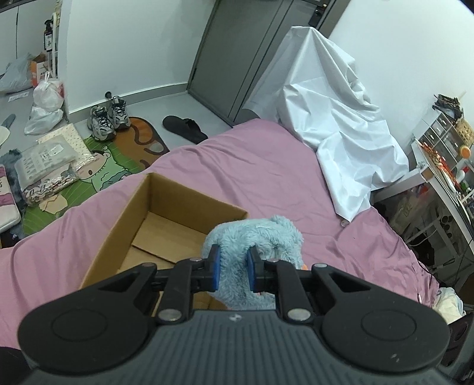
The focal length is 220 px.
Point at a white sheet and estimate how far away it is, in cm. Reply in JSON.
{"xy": [335, 118], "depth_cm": 71.0}
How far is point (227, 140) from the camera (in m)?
0.53
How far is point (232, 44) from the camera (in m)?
1.13
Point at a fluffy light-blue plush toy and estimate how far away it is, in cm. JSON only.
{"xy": [261, 237], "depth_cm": 15.9}
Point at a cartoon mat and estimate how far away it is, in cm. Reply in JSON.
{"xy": [110, 169], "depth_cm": 88.3}
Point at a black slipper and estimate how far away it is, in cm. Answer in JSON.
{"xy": [184, 127], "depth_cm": 115.6}
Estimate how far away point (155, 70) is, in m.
1.17
